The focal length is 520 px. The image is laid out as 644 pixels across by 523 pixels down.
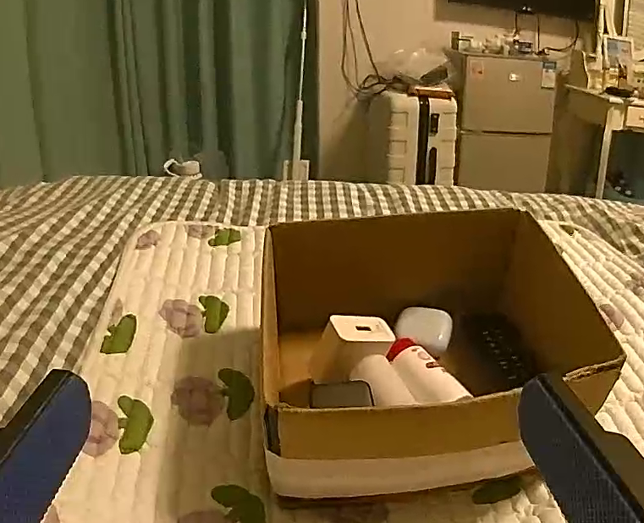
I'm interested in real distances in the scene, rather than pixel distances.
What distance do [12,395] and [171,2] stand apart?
2177 millimetres

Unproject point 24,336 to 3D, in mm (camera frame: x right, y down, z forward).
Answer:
(-213, 57, 330)

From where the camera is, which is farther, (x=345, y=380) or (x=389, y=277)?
(x=389, y=277)

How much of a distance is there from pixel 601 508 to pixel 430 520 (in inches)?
10.61

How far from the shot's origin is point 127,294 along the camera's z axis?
0.446 metres

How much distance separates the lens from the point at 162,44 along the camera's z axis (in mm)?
2100

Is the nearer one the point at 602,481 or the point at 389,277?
the point at 602,481

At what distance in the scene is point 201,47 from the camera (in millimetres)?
2111

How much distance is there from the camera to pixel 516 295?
43.4cm

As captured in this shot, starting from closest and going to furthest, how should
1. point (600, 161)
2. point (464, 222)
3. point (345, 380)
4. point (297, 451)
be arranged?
point (297, 451) → point (345, 380) → point (464, 222) → point (600, 161)

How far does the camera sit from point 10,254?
41.0 cm

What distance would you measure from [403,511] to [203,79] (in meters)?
2.175

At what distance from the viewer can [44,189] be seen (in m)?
0.603

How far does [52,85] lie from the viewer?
1.530 meters

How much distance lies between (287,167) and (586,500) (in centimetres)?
225.3

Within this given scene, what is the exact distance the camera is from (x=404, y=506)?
319mm

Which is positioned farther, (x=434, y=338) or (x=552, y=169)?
(x=552, y=169)

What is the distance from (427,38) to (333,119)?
55.4 centimetres

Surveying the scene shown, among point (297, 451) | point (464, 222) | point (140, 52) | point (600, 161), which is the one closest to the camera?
point (297, 451)

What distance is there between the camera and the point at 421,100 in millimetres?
1805

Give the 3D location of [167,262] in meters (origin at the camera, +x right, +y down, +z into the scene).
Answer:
(-0.154, 0.002, 0.507)

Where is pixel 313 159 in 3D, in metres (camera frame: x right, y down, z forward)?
(-0.037, -0.456, 2.310)

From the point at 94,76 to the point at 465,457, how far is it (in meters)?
2.102
